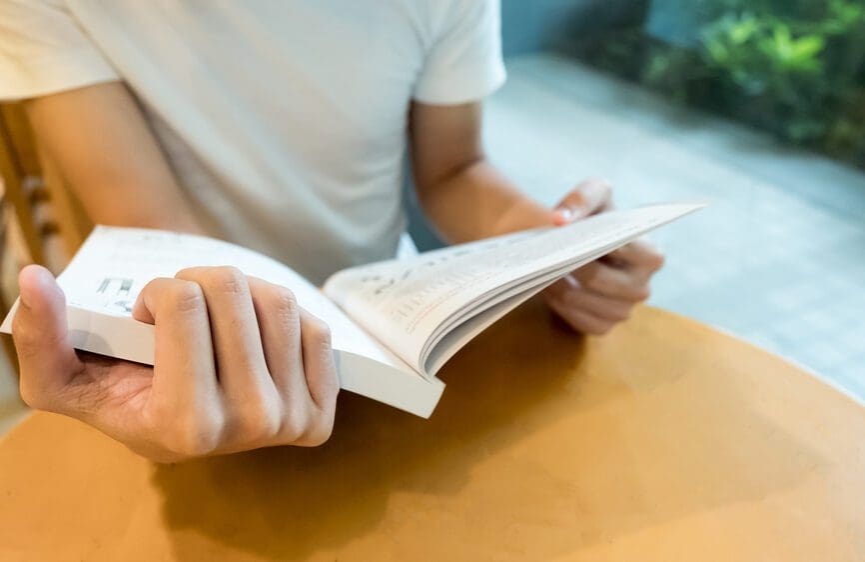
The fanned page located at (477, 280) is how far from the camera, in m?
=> approx. 0.380 m
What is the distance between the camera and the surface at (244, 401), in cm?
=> approx. 32.6 cm
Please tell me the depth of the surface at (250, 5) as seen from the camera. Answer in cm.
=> approx. 48.8 cm
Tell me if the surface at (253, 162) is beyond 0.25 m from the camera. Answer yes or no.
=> yes
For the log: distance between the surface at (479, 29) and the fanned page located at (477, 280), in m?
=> approx. 0.214 m
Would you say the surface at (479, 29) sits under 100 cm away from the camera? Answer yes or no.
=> yes
